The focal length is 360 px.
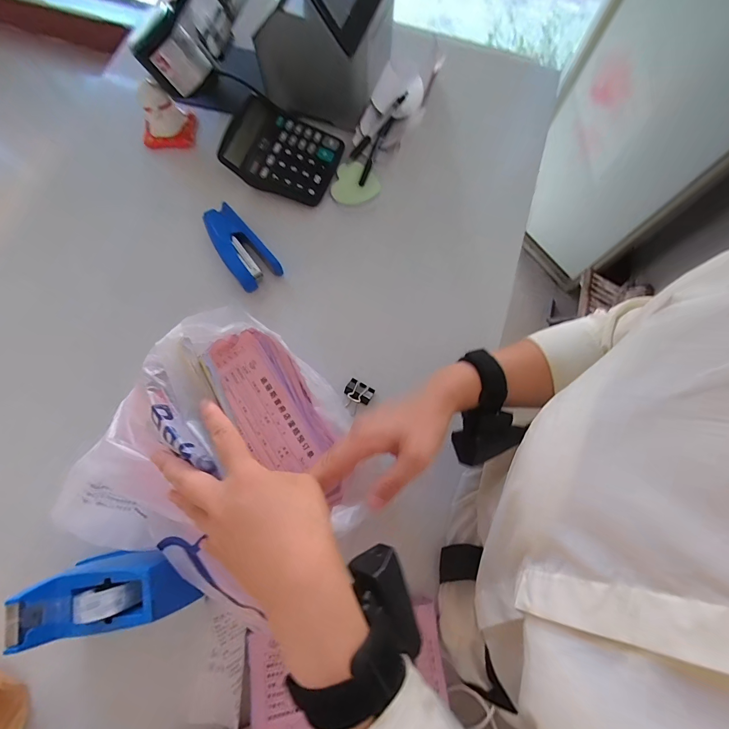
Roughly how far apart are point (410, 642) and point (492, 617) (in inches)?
2.67

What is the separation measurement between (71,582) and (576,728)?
0.391m

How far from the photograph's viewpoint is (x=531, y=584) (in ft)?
0.682

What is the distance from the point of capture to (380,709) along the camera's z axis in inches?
7.28

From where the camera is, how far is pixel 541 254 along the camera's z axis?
140.2cm

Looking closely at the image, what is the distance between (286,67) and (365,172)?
0.537 feet

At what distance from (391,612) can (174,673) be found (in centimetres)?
27.9

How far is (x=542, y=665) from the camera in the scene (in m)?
0.186

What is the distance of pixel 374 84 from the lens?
56.5 centimetres

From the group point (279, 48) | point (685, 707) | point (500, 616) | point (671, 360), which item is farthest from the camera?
point (279, 48)

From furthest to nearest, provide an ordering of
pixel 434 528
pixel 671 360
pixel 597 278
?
pixel 597 278, pixel 434 528, pixel 671 360

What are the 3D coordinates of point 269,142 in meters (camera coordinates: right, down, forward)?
(-0.130, -0.302, 0.483)

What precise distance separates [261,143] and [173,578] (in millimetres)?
512

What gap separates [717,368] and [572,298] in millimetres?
1470

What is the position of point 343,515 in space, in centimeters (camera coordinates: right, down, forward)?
(-1.7, 12.1, 28.4)

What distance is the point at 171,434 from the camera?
0.863 feet

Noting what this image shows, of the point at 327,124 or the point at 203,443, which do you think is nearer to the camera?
the point at 203,443

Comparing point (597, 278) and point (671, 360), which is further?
point (597, 278)

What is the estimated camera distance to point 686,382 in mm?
183

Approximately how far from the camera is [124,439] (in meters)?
0.317

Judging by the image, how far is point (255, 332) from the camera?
1.332 ft

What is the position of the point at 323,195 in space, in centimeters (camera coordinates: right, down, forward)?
(-5.7, -23.5, 49.4)

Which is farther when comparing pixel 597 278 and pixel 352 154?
pixel 597 278
